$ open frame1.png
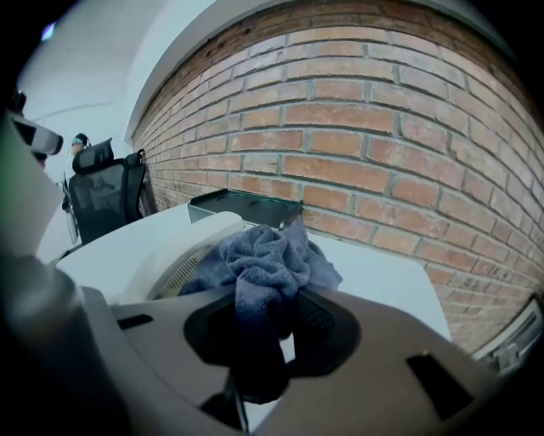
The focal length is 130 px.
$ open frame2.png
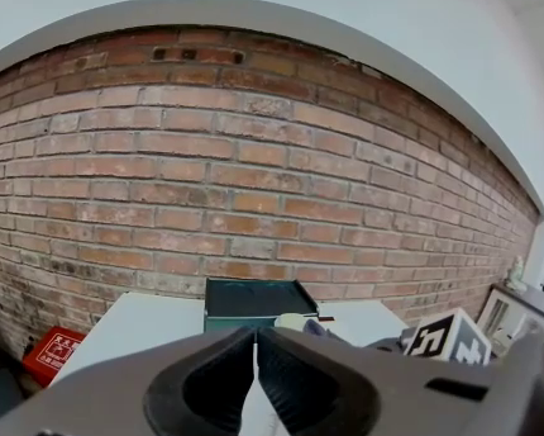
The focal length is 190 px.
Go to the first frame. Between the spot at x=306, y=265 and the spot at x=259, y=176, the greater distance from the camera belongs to the spot at x=259, y=176.
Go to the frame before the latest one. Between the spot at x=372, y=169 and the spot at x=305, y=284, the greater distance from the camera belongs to the spot at x=372, y=169.
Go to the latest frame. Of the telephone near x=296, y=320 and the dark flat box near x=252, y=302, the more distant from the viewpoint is the dark flat box.
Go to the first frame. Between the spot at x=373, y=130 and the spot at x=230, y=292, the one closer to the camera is the spot at x=230, y=292.
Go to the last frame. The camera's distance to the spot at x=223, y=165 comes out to 0.431 m.
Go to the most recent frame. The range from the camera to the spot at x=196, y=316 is 0.410 m.
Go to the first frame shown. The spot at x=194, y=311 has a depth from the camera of 0.054 m.
